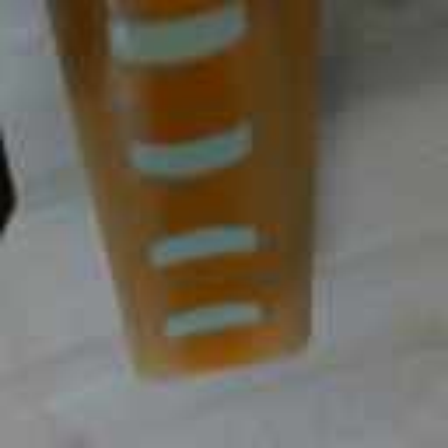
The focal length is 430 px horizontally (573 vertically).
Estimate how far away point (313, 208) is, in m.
0.093
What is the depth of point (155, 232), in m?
0.081
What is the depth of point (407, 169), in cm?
10.9
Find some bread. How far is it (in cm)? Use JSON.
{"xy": [194, 183], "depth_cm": 7.6}
